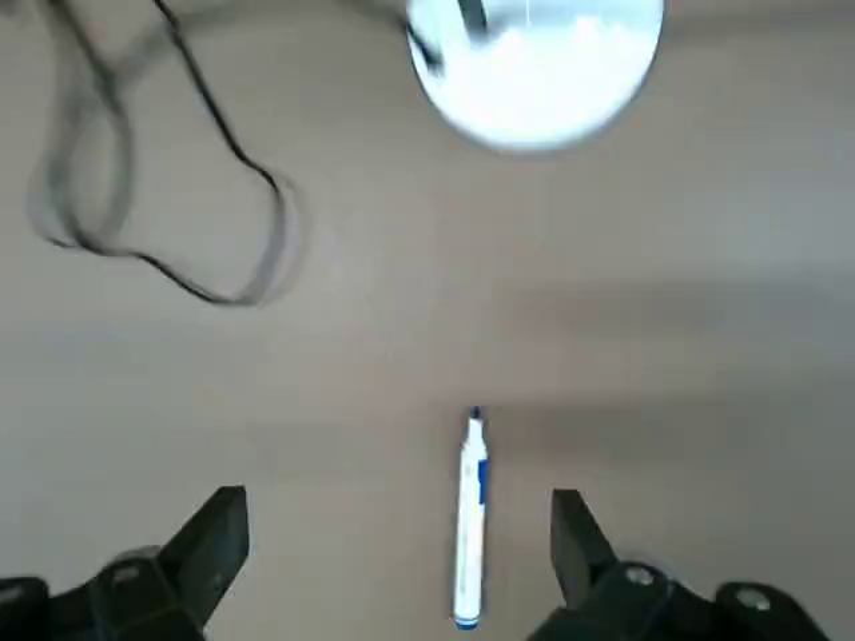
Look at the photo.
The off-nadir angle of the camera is 8 deg.
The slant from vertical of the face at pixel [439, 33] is 87 deg.
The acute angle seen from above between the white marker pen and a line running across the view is 87 deg.
